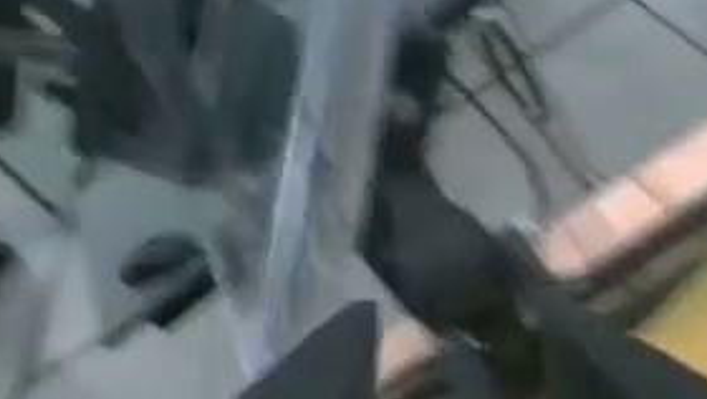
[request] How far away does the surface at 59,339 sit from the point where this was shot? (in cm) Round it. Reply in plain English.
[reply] Somewhere near 325 cm.
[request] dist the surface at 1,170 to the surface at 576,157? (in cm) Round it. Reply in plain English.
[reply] ~308 cm
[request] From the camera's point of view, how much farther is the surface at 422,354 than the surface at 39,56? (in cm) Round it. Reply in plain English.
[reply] By about 48 cm.
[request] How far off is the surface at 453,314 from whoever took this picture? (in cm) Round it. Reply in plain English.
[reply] The camera is 63 cm from the surface at 453,314.
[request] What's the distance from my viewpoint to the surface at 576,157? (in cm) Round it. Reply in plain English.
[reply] It's roughly 236 cm from the lens.
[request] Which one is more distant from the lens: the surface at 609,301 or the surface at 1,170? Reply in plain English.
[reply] It would be the surface at 1,170.
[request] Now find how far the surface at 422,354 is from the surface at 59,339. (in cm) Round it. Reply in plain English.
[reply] Just about 280 cm.
